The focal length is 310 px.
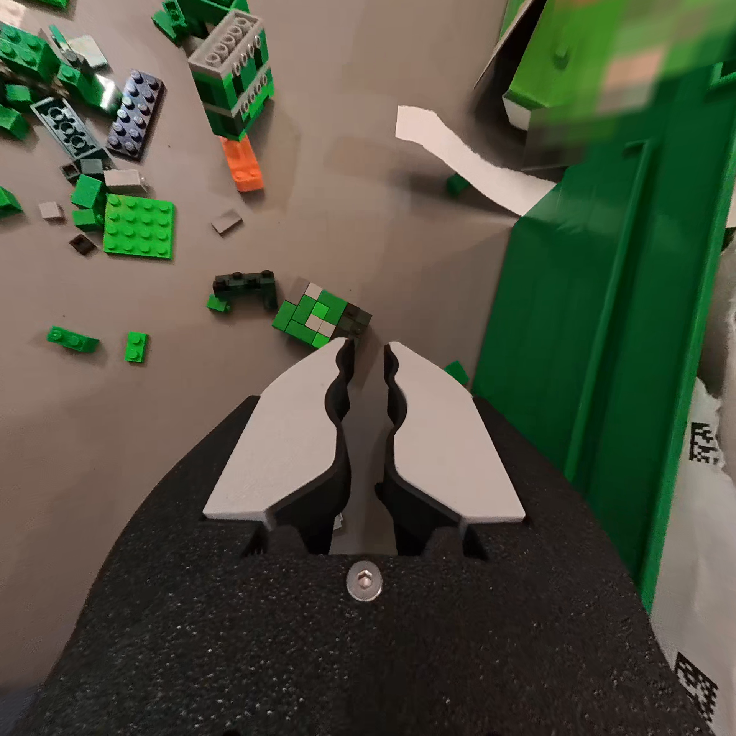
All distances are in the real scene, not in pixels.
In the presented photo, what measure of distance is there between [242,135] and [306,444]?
0.18 m

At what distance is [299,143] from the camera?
19.2 cm

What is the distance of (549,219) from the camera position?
0.17 meters

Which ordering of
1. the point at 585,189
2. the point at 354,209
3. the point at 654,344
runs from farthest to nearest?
the point at 354,209 → the point at 585,189 → the point at 654,344

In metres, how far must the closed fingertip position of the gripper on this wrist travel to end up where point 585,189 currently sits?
0.13

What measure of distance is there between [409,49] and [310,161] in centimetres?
10.9

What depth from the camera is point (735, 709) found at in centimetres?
6.4

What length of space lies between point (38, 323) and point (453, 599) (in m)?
0.22

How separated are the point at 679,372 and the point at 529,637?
0.273ft

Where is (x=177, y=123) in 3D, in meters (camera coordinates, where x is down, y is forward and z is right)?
(-0.141, 0.178, -0.110)

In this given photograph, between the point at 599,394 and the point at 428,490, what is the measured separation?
79mm

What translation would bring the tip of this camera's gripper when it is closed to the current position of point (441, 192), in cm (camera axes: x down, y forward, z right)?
(-11.1, 6.8, 5.0)

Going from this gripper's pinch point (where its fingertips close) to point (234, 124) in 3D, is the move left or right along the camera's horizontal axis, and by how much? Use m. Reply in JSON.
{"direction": "left", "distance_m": 0.070}

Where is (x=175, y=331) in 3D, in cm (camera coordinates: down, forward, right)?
(-2.0, 17.4, -10.8)

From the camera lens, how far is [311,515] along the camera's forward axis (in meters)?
0.07

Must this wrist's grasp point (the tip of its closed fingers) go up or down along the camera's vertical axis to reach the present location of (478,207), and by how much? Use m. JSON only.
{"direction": "up", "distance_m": 0.103}

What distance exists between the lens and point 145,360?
6.70 inches

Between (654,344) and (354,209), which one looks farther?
(354,209)

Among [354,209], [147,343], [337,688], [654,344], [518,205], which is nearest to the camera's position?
[337,688]

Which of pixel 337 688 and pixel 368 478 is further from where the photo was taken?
pixel 368 478

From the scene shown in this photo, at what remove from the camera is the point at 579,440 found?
0.11 meters

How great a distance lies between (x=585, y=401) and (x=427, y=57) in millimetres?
250

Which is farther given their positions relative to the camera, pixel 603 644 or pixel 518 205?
pixel 518 205

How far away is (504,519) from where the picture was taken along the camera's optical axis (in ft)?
0.20

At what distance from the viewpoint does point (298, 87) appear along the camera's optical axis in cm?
19.3

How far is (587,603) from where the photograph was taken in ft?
0.17

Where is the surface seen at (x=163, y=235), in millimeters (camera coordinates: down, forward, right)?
(-73, 170, -113)
